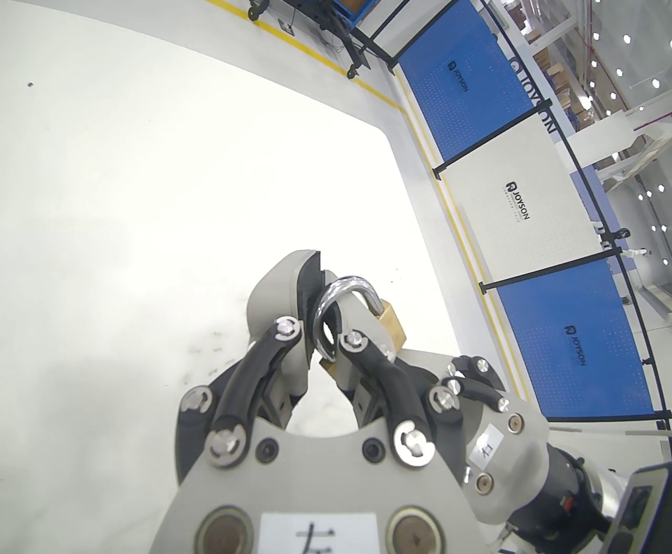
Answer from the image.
Q: From this vantage point, how far off is the spot at pixel x=340, y=19, in inches? Just the number.
A: 76.2
Q: For the spot at pixel x=461, y=30 and the spot at pixel x=269, y=32, whose distance to the camera is larger?
A: spot at pixel x=461, y=30
Q: depth from camera for the spot at pixel x=113, y=504
Measure in inches. Just the number.
A: 5.7
Q: Is the spot at pixel x=192, y=27 nearer the camera than the spot at pixel x=382, y=382 is? Write 1 for yes and 0 for no.
A: 0
